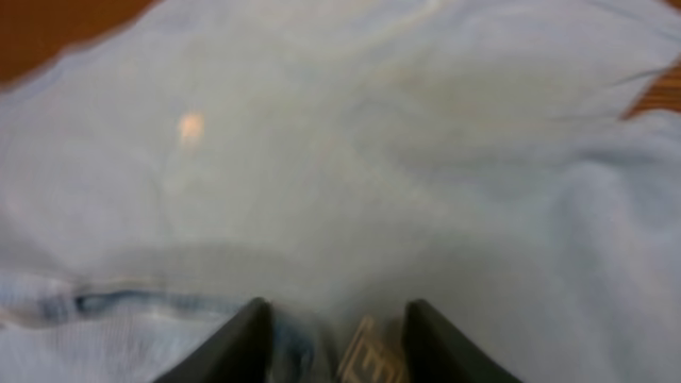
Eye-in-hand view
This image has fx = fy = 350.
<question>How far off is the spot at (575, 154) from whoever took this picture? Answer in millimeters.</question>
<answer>about 130 millimeters</answer>
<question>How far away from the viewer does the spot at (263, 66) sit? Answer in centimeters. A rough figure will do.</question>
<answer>about 17 centimeters</answer>
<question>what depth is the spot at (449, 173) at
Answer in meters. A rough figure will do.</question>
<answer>about 0.13 meters</answer>
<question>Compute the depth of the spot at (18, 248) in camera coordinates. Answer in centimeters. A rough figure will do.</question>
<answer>about 15 centimeters</answer>
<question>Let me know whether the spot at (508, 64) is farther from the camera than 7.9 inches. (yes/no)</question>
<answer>no</answer>
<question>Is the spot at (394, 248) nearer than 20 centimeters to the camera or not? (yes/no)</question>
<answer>yes</answer>
